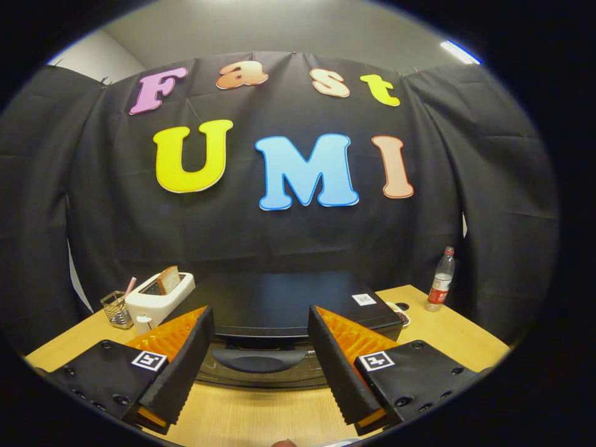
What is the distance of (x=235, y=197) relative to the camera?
670 mm

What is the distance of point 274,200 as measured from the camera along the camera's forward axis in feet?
2.258

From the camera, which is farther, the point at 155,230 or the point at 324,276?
the point at 155,230

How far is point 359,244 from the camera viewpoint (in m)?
0.730

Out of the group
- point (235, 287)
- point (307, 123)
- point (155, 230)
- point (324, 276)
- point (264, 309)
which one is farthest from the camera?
point (307, 123)

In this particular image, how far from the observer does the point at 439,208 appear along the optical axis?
2.495 ft

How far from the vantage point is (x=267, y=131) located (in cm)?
69.2

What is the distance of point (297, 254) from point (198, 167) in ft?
1.675

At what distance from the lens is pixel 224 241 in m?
0.662

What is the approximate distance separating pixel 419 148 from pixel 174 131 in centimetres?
108.9

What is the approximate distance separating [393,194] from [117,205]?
111.6 cm

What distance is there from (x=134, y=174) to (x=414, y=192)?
1.163m

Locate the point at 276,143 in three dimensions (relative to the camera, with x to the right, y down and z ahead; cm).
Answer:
(-6.9, -33.9, 69.1)

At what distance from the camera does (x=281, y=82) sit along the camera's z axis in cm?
70.3

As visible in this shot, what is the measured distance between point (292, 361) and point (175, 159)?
0.787 meters

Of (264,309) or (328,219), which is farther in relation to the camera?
(328,219)

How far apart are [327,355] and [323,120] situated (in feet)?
2.792

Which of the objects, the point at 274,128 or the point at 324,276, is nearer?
the point at 324,276

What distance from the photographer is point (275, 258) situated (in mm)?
689

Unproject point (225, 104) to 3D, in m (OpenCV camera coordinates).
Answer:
(-0.272, -0.573, 0.668)

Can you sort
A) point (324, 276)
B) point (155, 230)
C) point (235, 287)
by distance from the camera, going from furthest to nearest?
point (155, 230)
point (324, 276)
point (235, 287)

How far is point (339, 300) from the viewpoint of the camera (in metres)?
0.292

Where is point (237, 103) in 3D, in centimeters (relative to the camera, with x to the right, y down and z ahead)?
(-22.3, -57.2, 67.6)
